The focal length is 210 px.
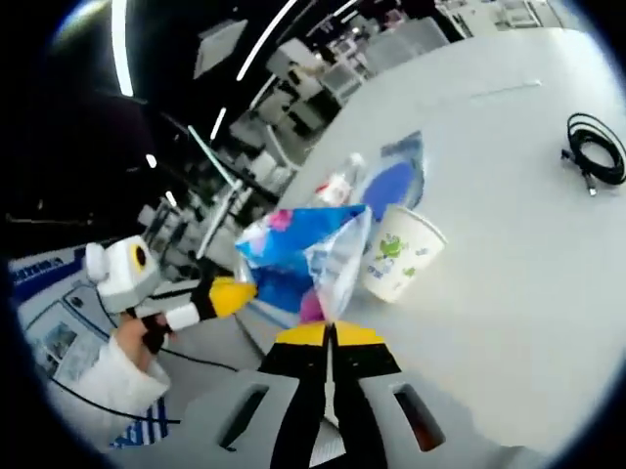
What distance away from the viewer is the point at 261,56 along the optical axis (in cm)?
272.2

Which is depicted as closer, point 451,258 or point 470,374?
point 470,374

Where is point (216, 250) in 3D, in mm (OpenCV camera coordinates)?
(-979, 206, 1685)

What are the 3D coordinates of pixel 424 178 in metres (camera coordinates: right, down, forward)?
(0.137, -0.069, 0.260)

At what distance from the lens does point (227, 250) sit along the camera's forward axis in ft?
5.710

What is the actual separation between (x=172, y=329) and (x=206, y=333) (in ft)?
0.905

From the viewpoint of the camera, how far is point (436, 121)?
0.319 m

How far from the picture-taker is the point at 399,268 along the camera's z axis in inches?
6.96

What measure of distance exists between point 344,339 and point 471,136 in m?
0.330

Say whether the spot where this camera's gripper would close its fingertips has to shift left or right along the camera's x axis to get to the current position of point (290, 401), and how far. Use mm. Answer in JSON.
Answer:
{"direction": "left", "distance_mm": 22}

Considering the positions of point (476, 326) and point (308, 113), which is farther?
point (308, 113)

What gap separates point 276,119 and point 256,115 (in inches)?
17.98

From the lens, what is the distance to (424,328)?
0.166m

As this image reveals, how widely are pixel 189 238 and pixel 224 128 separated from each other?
7.816 feet

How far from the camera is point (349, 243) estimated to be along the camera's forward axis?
128 millimetres

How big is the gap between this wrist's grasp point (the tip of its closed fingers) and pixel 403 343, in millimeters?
100

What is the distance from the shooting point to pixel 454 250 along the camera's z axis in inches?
7.42

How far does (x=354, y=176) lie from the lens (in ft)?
1.221

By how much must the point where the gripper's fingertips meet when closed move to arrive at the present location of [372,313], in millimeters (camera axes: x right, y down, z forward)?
(42, 43, 92)

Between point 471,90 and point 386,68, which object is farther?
point 386,68

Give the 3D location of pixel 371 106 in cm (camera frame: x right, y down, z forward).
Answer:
(15.3, -40.2, 59.5)

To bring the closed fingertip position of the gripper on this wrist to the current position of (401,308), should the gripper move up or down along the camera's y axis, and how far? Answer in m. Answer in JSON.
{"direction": "down", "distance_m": 0.030}

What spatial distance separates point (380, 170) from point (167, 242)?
4.391 meters

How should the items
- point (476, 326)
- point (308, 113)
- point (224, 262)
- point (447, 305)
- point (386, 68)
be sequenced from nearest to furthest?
1. point (476, 326)
2. point (447, 305)
3. point (386, 68)
4. point (224, 262)
5. point (308, 113)

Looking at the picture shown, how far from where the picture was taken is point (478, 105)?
0.829 ft

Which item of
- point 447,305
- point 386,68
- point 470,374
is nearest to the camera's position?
point 470,374

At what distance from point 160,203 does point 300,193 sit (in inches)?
163.27
